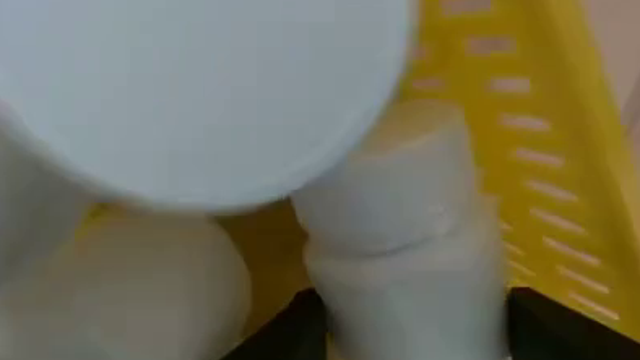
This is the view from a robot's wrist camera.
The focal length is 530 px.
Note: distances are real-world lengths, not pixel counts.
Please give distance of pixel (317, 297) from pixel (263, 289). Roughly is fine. Around 31 millimeters.
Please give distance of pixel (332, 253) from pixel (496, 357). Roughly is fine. Around 37 millimeters.
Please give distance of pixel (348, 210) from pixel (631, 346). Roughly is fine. Around 47 millimeters.
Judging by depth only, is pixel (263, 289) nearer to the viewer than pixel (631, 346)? no
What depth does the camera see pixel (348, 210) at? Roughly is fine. Looks like 86 millimeters.
